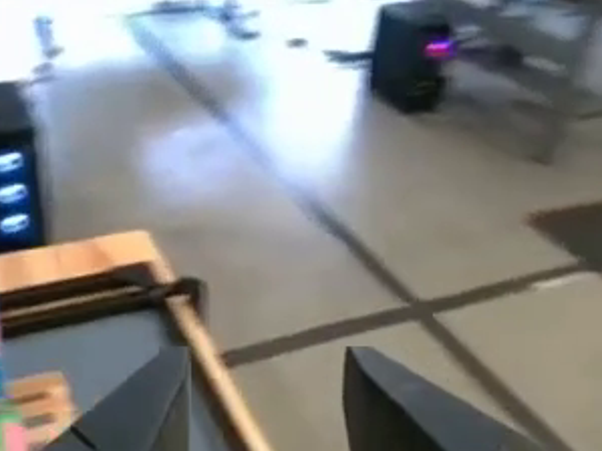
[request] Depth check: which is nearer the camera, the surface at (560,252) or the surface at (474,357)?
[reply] The surface at (474,357)
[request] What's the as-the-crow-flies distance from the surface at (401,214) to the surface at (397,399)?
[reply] ~2.78 meters
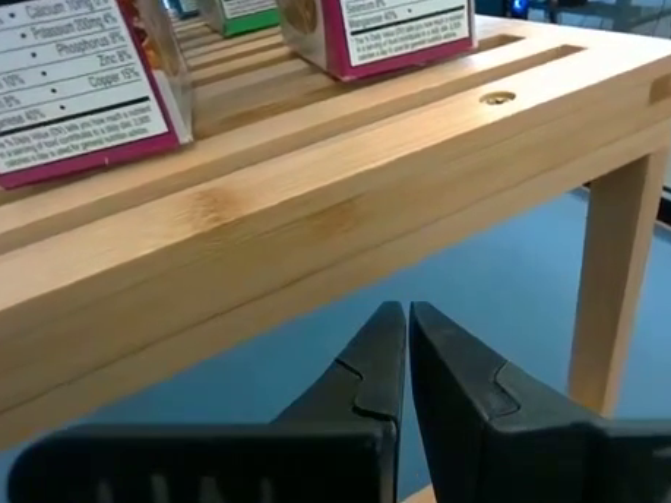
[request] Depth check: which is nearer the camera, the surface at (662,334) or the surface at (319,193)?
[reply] The surface at (319,193)
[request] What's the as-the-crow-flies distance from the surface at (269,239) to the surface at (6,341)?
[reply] ~0.05 meters
